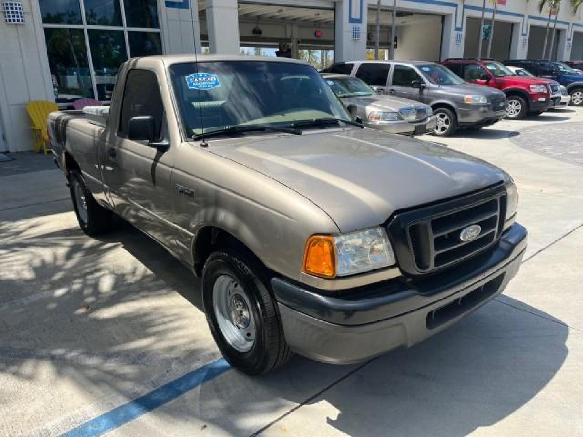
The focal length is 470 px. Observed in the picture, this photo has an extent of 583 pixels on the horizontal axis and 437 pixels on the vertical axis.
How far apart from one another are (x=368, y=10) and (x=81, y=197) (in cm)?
2016

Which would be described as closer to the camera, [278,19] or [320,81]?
[320,81]

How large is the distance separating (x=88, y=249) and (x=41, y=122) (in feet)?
23.9

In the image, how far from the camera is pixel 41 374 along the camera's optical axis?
119 inches

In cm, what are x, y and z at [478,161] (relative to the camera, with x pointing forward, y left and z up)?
(315, -126, 38)

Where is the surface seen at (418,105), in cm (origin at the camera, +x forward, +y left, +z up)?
(1020, -277, 246)

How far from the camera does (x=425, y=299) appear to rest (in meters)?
2.37

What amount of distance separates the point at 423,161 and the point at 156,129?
6.27 ft

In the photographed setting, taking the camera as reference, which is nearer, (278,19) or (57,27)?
(57,27)

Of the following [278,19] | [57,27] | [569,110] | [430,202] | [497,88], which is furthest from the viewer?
[278,19]

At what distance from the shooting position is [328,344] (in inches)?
89.8

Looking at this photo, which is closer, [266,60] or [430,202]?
[430,202]

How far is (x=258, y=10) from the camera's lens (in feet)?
76.1

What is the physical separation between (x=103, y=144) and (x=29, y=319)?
164 cm

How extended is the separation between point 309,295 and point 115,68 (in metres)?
12.0

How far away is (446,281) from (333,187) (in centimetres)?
78

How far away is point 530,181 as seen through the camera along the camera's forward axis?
7.61 m

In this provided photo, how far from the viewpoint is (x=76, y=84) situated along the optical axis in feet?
39.0

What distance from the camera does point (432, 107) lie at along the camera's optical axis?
12.3 meters

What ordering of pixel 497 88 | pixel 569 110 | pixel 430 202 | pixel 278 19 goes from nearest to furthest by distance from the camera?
pixel 430 202 → pixel 497 88 → pixel 569 110 → pixel 278 19

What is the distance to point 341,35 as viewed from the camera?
669 inches

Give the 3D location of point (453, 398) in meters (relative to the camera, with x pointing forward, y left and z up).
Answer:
(2.71, -0.94, -1.04)

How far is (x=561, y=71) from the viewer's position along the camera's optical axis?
1939 centimetres
